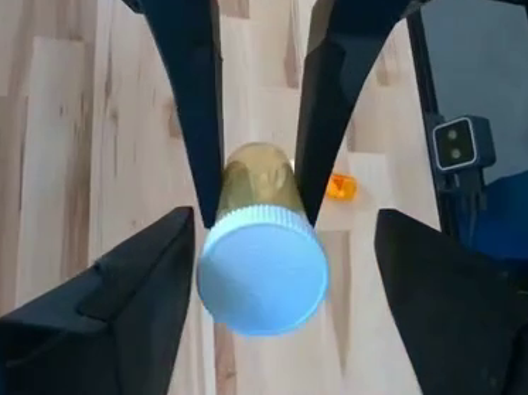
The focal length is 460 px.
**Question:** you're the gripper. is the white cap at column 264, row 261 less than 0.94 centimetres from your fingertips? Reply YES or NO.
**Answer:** NO

